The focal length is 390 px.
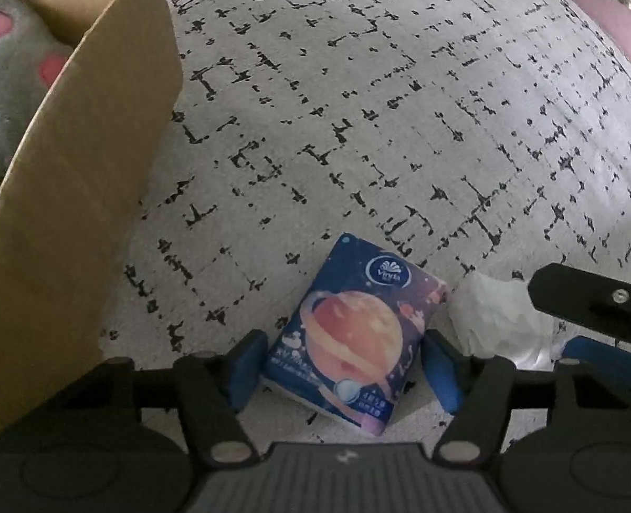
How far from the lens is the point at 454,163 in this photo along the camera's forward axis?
0.206 metres

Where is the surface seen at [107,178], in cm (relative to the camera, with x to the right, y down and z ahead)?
(-7.3, -2.6, 12.0)

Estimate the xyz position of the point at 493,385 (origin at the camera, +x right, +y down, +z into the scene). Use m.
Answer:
(0.041, 0.030, 0.081)

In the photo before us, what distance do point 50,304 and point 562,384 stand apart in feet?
0.447

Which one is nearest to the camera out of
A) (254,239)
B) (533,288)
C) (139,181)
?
(533,288)

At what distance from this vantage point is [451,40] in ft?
0.784

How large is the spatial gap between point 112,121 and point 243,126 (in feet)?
0.284

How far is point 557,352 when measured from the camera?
167 mm

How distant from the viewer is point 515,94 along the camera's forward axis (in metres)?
0.234

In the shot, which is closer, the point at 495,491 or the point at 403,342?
the point at 495,491

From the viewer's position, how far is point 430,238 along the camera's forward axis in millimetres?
185

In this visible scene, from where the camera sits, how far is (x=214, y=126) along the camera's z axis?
18.9 cm

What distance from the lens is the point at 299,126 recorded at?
0.195 m

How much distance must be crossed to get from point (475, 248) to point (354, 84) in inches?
4.54

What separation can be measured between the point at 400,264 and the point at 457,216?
0.066 meters

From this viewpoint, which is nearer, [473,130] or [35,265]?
[35,265]

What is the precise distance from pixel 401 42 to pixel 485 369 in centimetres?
22.2

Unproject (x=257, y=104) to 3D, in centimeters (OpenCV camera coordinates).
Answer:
(-3.2, -8.0, 19.6)

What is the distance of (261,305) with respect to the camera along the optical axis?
0.164 metres

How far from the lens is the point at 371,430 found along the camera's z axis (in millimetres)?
120

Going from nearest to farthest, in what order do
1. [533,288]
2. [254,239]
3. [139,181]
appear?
1. [533,288]
2. [139,181]
3. [254,239]

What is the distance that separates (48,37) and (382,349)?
0.195 meters

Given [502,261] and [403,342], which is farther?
[502,261]
